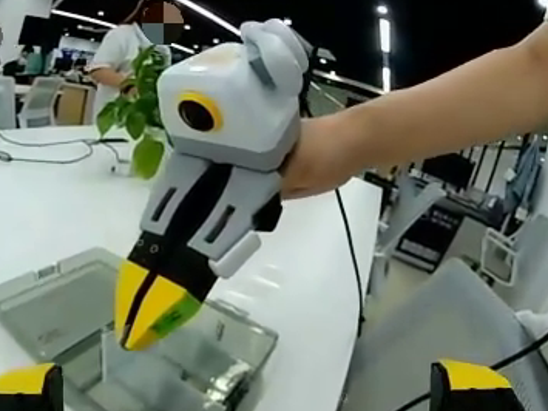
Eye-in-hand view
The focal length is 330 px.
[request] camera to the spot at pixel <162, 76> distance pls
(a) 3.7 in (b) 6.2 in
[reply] (b)
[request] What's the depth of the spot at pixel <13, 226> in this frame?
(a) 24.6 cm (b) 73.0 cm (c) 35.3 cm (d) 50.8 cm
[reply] (c)
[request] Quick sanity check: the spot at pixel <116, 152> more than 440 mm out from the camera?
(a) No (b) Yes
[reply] (b)
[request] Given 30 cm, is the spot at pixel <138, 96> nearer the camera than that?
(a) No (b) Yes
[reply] (a)
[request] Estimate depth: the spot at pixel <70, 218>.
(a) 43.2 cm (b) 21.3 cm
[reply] (a)
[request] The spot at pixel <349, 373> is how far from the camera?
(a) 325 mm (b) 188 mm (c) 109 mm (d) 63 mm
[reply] (a)
